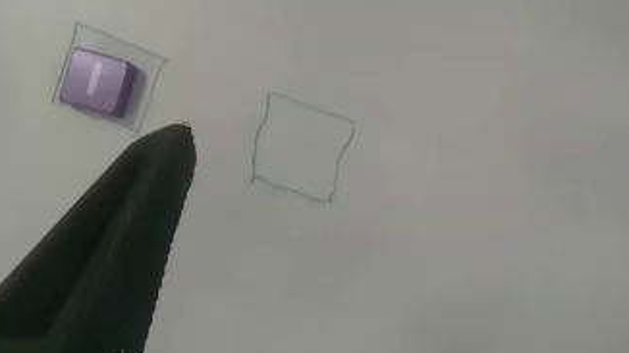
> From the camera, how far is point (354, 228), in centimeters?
34.5
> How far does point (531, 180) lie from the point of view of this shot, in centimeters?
34.4
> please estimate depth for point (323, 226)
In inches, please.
13.6
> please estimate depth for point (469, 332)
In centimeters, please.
34.1
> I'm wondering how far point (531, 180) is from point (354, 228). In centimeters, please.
10.4
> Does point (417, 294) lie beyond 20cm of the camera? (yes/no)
Yes
